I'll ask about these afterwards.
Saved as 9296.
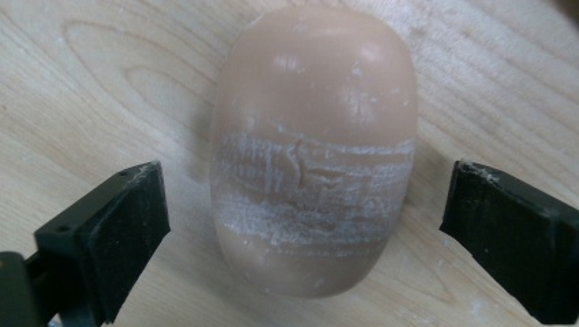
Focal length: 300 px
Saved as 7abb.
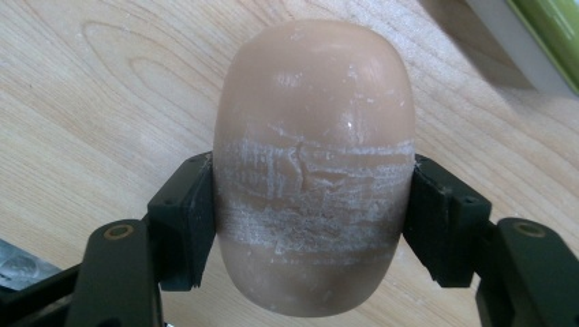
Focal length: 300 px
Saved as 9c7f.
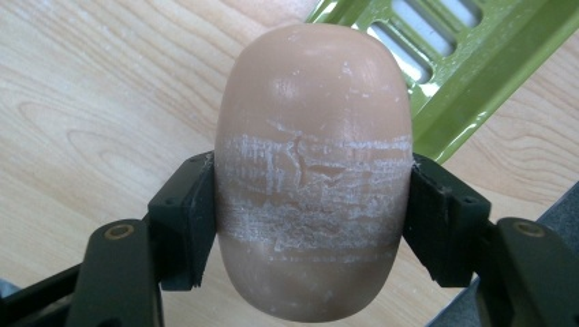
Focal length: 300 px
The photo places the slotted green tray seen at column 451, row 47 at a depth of 15.0 cm.
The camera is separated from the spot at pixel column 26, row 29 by 15.9 cm.
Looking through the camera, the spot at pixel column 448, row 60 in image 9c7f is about 15.2 cm away.
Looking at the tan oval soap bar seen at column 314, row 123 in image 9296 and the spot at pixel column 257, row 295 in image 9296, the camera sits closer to the tan oval soap bar seen at column 314, row 123 in image 9296.
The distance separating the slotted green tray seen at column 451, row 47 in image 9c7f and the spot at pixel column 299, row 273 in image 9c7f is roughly 14.0 cm.
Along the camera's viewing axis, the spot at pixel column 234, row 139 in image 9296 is 6.9 cm out.
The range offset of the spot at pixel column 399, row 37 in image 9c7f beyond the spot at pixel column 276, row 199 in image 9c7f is 8.1 cm.
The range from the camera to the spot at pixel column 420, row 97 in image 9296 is 9.4 cm.
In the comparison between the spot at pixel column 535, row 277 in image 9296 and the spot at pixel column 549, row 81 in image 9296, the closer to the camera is the spot at pixel column 535, row 277 in image 9296.
